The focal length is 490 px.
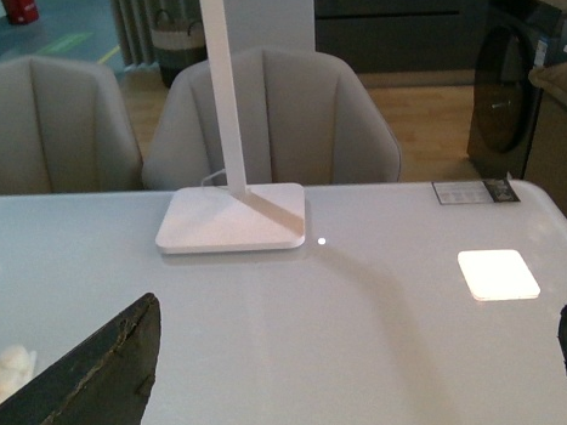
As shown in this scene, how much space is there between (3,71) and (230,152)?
21.98 inches

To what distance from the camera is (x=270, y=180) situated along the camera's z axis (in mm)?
1049

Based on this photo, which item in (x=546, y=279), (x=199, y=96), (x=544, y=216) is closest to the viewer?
(x=546, y=279)

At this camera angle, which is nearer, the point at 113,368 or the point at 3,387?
the point at 113,368

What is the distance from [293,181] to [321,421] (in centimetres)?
61.9

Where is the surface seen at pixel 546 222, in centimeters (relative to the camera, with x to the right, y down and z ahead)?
(41.9, 1.7, 73.8)

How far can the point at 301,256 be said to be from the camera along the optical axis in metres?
0.708

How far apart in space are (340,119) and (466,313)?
0.512 metres

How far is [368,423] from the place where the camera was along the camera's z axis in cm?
48.3

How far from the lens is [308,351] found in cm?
56.3

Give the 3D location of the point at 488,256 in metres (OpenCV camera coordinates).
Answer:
(0.297, 0.064, 0.680)

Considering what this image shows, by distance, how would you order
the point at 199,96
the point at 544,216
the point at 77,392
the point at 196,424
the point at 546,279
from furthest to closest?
the point at 199,96 → the point at 544,216 → the point at 546,279 → the point at 196,424 → the point at 77,392

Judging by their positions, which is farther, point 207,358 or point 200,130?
point 200,130

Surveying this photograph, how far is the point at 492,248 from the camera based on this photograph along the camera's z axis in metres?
0.695

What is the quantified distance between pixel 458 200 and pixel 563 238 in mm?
174

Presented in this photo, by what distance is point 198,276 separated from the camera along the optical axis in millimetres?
687

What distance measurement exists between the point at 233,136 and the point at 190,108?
0.818 feet

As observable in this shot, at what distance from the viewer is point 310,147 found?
1.009 meters

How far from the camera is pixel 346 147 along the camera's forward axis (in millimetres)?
987

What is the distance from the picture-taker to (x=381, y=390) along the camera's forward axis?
0.513 metres

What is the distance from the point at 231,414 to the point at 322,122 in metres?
0.639

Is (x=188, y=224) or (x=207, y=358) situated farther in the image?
(x=188, y=224)

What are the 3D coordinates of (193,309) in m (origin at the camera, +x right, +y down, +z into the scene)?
(-0.114, 0.124, 0.633)
